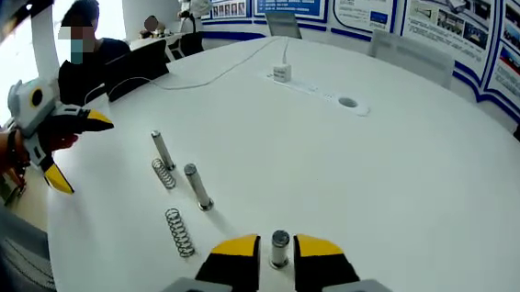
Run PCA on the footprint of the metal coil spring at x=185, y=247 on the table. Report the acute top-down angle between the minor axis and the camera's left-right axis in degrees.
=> 30
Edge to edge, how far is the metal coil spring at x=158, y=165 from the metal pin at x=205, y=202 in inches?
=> 1.9
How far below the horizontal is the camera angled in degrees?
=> 41
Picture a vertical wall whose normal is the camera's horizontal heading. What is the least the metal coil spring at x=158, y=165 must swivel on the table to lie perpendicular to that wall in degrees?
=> 44
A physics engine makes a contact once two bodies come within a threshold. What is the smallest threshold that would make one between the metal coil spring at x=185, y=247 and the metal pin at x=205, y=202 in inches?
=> 0.9
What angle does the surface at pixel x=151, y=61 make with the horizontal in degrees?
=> 73
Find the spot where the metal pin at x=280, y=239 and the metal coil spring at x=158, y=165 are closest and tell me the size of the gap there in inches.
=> 5.7
